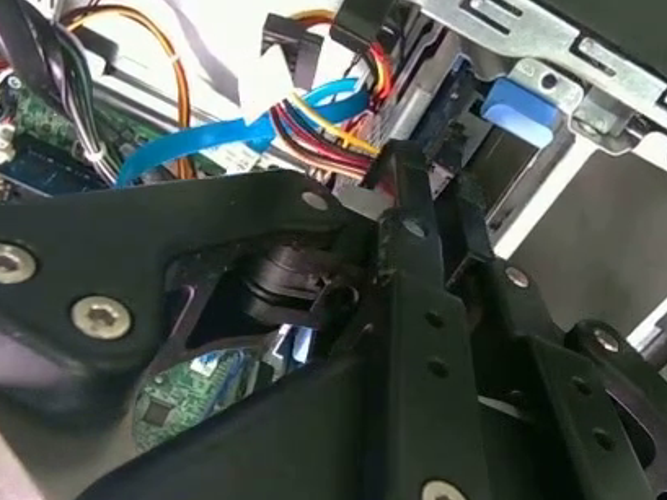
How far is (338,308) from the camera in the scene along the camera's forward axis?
0.365 feet

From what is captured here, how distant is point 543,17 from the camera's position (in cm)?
12.1

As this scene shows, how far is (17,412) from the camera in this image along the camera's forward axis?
2.70 inches

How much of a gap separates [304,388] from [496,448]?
0.088 ft

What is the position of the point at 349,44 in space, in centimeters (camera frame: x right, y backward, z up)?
(0.3, -13.0, 4.2)

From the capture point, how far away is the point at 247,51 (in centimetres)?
30.4

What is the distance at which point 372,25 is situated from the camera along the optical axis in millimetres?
125

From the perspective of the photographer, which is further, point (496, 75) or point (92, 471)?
point (496, 75)

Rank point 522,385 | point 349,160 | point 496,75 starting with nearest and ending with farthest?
point 522,385 < point 496,75 < point 349,160

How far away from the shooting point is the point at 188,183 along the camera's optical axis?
9.9cm

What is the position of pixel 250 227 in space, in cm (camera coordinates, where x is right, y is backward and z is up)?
(-1.2, -9.9, 0.4)

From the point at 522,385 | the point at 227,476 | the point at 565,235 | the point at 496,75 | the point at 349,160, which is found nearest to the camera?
the point at 227,476

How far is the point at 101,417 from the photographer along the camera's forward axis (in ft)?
0.23

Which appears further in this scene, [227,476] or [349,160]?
[349,160]

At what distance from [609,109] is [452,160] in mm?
39

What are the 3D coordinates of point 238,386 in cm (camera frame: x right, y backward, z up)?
(-5.1, -36.3, -7.5)

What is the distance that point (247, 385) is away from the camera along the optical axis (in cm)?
35.4

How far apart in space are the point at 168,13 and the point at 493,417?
0.27 metres

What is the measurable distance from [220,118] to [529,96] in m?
0.21

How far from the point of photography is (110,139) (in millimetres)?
256

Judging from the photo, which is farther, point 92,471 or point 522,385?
point 522,385

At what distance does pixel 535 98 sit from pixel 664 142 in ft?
0.10

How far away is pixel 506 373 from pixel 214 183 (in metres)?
0.06
